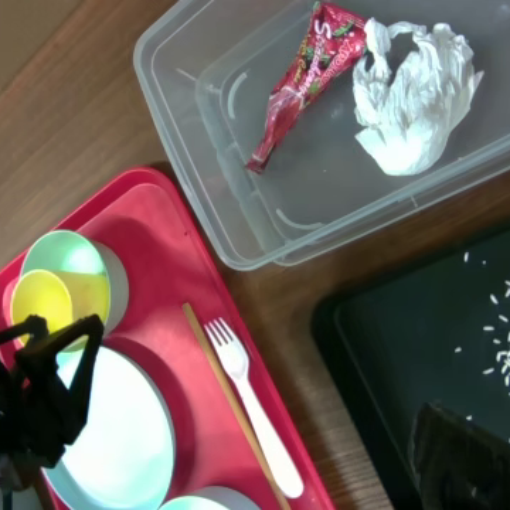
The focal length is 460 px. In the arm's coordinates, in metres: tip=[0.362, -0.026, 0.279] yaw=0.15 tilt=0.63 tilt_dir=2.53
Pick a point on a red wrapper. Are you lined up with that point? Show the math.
Red wrapper: pixel (333, 43)
Spot straight below the gripper: (369, 298)
Offset right in the picture ≈ -0.024 m
Offset up in the picture ≈ 0.191 m
Picture right, in the arm's axes = (cos(yaw), sin(yaw)) = (cos(0.15), sin(0.15)) = (0.989, 0.149)
Picture up, in the arm's axes = (-sin(yaw), cos(yaw)) = (-0.149, 0.989)
Move = offset right · picture right + offset up · picture up = -0.024 · (0.989, 0.149) + 0.191 · (-0.149, 0.989) = (-0.052, 0.185) m
Goal = tip + move = (0.362, -0.026) + (-0.052, 0.185) = (0.310, 0.159) m
Distance to move = √((-0.052)² + 0.185²) = 0.192 m
Lined up (within 0.02 m)? 0.192 ≥ 0.02, so no
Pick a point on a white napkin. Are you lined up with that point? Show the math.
White napkin: pixel (410, 112)
Spot straight below the gripper: (369, 298)
Offset right in the picture ≈ 0.029 m
Offset up in the picture ≈ 0.126 m
Picture right, in the arm's axes = (cos(yaw), sin(yaw)) = (cos(0.15), sin(0.15)) = (0.989, 0.149)
Picture up, in the arm's axes = (-sin(yaw), cos(yaw)) = (-0.149, 0.989)
Move = offset right · picture right + offset up · picture up = 0.029 · (0.989, 0.149) + 0.126 · (-0.149, 0.989) = (0.010, 0.129) m
Goal = tip + move = (0.362, -0.026) + (0.010, 0.129) = (0.372, 0.103) m
Distance to move = √(0.010² + 0.129²) = 0.129 m
Lined up (within 0.02 m)? 0.129 ≥ 0.02, so no
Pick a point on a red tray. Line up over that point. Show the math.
Red tray: pixel (135, 218)
Spot straight below the gripper: (369, 298)
Offset right in the picture ≈ -0.218 m
Offset up in the picture ≈ 0.066 m
Picture right, in the arm's axes = (cos(yaw), sin(yaw)) = (cos(0.15), sin(0.15)) = (0.989, 0.149)
Picture up, in the arm's axes = (-sin(yaw), cos(yaw)) = (-0.149, 0.989)
Move = offset right · picture right + offset up · picture up = -0.218 · (0.989, 0.149) + 0.066 · (-0.149, 0.989) = (-0.225, 0.033) m
Goal = tip + move = (0.362, -0.026) + (-0.225, 0.033) = (0.137, 0.007) m
Distance to move = √((-0.225)² + 0.033²) = 0.227 m
Lined up already (within 0.02 m)? 0.227 ≥ 0.02, so no
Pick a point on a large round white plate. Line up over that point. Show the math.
Large round white plate: pixel (111, 473)
Spot straight below the gripper: (369, 298)
Offset right in the picture ≈ -0.249 m
Offset up in the picture ≈ -0.196 m
Picture right, in the arm's axes = (cos(yaw), sin(yaw)) = (cos(0.15), sin(0.15)) = (0.989, 0.149)
Picture up, in the arm's axes = (-sin(yaw), cos(yaw)) = (-0.149, 0.989)
Move = offset right · picture right + offset up · picture up = -0.249 · (0.989, 0.149) + (-0.196) · (-0.149, 0.989) = (-0.217, -0.231) m
Goal = tip + move = (0.362, -0.026) + (-0.217, -0.231) = (0.145, -0.257) m
Distance to move = √((-0.217)² + (-0.231)²) = 0.317 m
Lined up already (within 0.02 m)? 0.317 ≥ 0.02, so no
